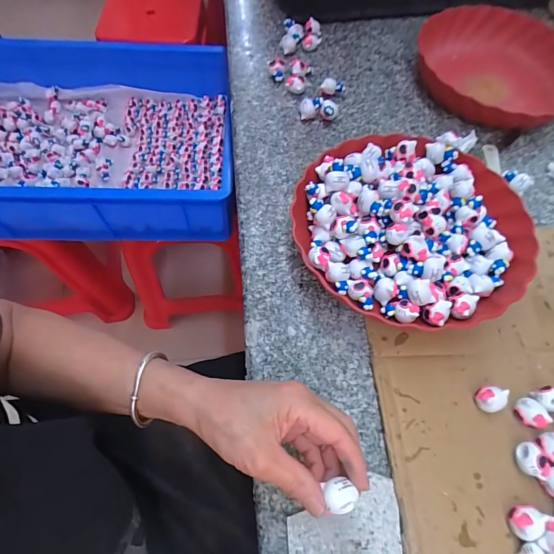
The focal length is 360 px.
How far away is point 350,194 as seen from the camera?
0.393 metres

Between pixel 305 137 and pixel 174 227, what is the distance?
30.6cm

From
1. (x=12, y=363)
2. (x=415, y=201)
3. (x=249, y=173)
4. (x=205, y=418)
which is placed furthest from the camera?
(x=249, y=173)

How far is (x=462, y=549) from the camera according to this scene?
0.279 metres

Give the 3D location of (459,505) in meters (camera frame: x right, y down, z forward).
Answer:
(0.150, 0.188, 0.292)

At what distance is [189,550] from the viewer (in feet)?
1.232

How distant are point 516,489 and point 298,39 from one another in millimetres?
612

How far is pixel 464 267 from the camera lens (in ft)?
1.209

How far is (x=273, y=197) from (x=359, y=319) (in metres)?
0.181

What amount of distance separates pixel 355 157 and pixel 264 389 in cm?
28.2

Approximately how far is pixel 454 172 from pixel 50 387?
1.491ft

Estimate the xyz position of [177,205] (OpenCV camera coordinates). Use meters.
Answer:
(-0.165, -0.119, 0.594)

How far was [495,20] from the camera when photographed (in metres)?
0.539

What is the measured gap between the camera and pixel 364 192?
38.9 centimetres

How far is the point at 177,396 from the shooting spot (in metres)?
0.267

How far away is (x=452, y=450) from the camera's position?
12.23 inches

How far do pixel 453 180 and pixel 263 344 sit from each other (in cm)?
28.2

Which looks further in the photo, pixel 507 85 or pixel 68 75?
pixel 68 75

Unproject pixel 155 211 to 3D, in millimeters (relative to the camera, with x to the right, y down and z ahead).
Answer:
(-209, -112, 615)

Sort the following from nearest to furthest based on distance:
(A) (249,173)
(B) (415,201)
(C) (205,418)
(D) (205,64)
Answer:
(C) (205,418) < (B) (415,201) < (A) (249,173) < (D) (205,64)

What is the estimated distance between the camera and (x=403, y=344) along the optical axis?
35.5 centimetres

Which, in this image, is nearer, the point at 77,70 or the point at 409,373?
the point at 409,373

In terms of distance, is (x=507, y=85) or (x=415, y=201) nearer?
(x=415, y=201)
